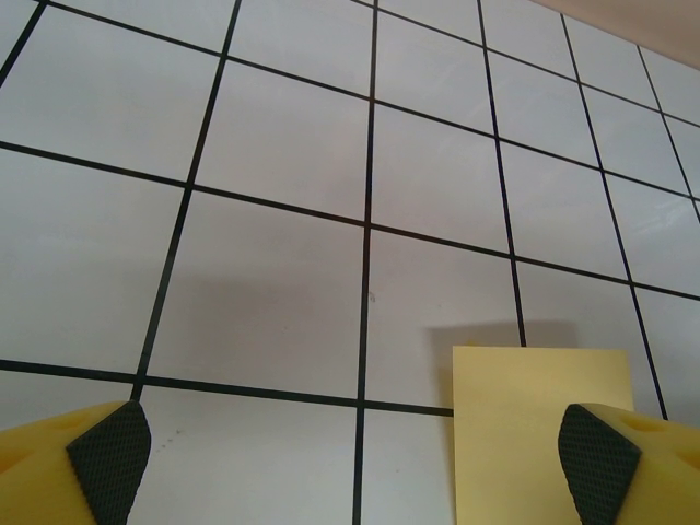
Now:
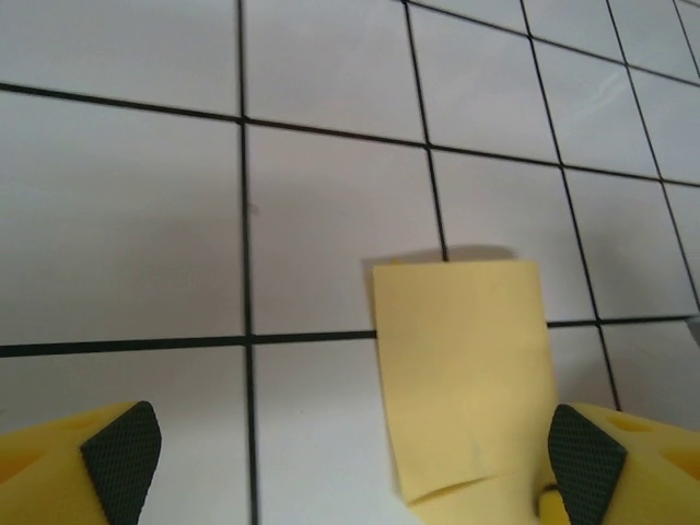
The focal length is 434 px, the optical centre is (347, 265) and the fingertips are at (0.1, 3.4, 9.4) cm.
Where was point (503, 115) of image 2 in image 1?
[578, 235]
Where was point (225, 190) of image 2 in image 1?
[351, 279]
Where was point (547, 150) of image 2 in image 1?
[618, 269]
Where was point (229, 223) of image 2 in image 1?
[353, 306]
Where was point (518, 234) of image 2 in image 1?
[591, 337]
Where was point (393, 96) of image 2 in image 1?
[485, 215]
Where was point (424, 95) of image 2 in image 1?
[510, 215]
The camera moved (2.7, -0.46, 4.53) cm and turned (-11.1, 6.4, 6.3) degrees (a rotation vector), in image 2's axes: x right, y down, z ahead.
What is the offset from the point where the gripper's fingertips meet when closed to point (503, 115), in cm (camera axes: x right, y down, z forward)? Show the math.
In image 1: (578, 235)
Lens distortion: small
With the camera's turn undone = (578, 235) rotated by (11.1, -6.4, -6.3) degrees = (517, 130)
Parallax in y = 130 - 115 = 15 px
Pixels from centre = 130 - 265 = -135 px
Depth = (focal length × move down - pixels from centre × move ahead) / parallax = (434 × (-0.46) - (-135) × 4.53) / 15 = (-199.64 - (-611.55)) / 15 = 411.91 / 15 = 27.5 cm
Right of the camera = (x - centre x) × depth / focal length = (503 - 347) × 27.5 / 434 = 9.9 cm
Down from the camera = (y - centre y) × depth / focal length = (115 - 265) × 27.5 / 434 = -9.5 cm
From the fingertips = (right, down, depth) - fingertips = (9.9, -9.5, 27.5) - (0.1, 3.4, 9.4) = (9.8, -12.9, 18.1) cm
Between the fingers? no
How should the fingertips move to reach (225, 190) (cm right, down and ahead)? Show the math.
In image 1: (351, 279)
Lens distortion: small
With the camera's turn undone = (351, 279) rotated by (11.1, -6.4, -6.3) degrees = (299, 196)
Parallax in x = 299 - 225 = 74 px
Pixels from centre = 299 - 347 = -48 px
Depth = (focal length × move right - pixels from centre × move ahead) / parallax = (434 × 2.7 - (-48) × 4.53) / 74 = (1171.8 - (-217.44)) / 74 = 1389.24 / 74 = 18.8 cm
Right of the camera = (x - centre x) × depth / focal length = (225 - 347) × 18.8 / 434 = -5.3 cm
Down from the camera = (y - centre y) × depth / focal length = (190 - 265) × 18.8 / 434 = -3.2 cm
From the fingertips = (right, down, depth) - fingertips = (-5.3, -3.2, 18.8) - (0.1, 3.4, 9.4) = (-5.4, -6.6, 9.4) cm
Between the fingers? no
